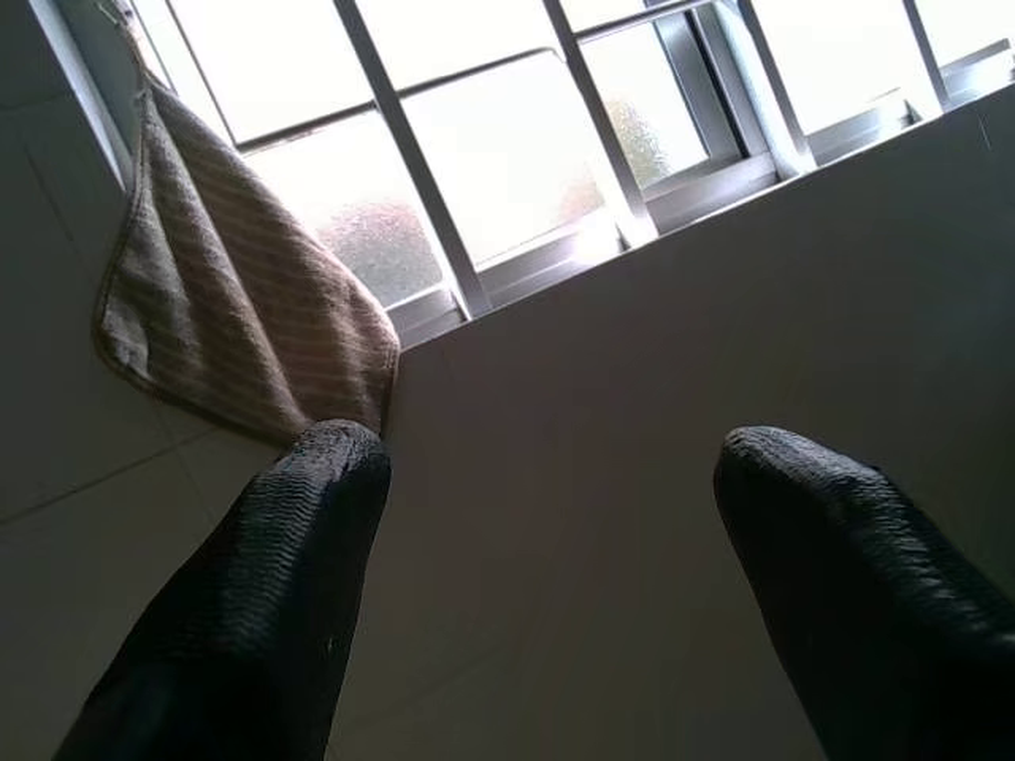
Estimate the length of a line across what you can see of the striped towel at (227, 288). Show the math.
Actual size ~ 15.5 cm
Endpoints: (130, 381), (297, 222)
Size in the image = sqrt((297 - 130)**2 + (381 - 222)**2) = 231 px
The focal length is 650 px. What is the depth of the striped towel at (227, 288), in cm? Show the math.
Distance = focal length * actual size / size in the image = 650 * 15.5 / 231 = 43.6 cm
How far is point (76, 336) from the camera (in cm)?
40.6
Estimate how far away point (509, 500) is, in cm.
47.2
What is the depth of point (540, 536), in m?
0.477
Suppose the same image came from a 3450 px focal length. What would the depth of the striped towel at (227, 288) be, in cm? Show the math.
Distance = focal length * actual size / size in the image = 3450 * 15.5 / 231 = 231.5 cm
